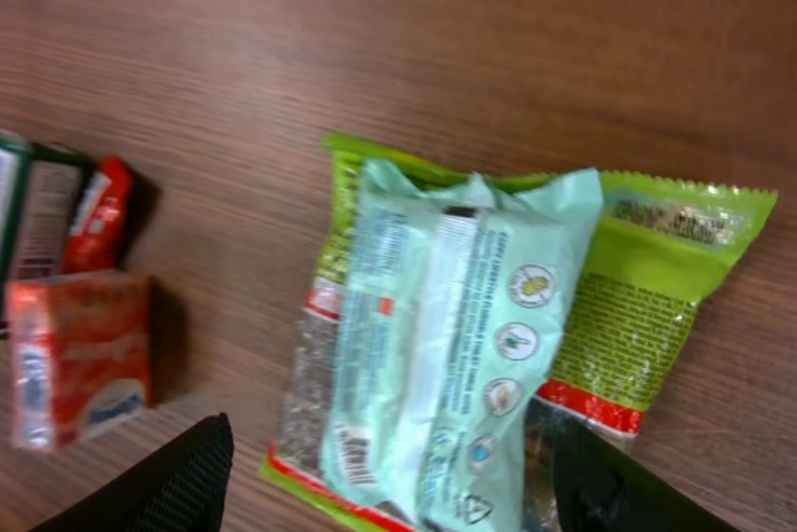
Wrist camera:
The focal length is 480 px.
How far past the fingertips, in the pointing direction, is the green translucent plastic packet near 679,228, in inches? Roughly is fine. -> About 3in along the axis.
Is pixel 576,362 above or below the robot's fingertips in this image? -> Pixel 576,362 appears above the robot's fingertips in the image.
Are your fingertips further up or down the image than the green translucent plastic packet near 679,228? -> The fingertips are further down in the image.
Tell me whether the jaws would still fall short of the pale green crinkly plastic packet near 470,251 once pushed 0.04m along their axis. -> Yes.
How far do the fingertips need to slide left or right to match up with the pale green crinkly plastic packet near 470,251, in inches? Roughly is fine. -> For the pale green crinkly plastic packet near 470,251: 1in to the right.
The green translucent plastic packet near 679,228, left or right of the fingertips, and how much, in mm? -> Looks like 91mm to the right.
